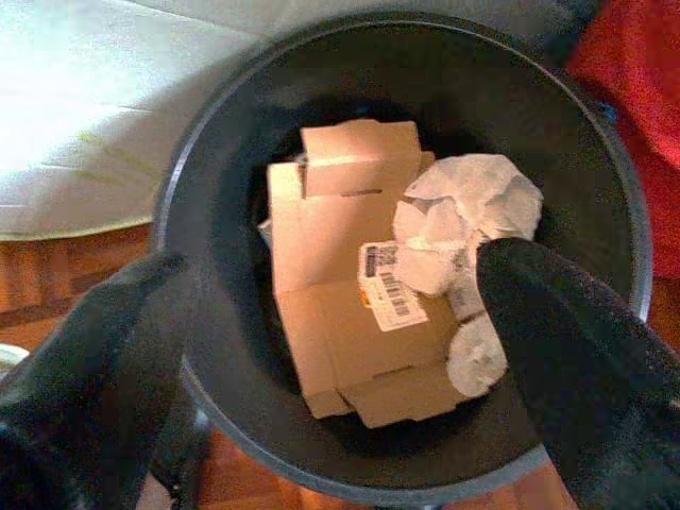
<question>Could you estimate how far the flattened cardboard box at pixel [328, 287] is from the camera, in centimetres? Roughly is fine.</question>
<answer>42 centimetres.</answer>
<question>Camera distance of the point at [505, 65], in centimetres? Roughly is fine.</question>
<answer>29 centimetres.</answer>
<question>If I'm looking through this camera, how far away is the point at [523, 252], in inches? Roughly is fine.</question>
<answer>3 inches.</answer>
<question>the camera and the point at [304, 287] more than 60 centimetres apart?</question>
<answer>No.</answer>
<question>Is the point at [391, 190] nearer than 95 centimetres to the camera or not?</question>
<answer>Yes.</answer>
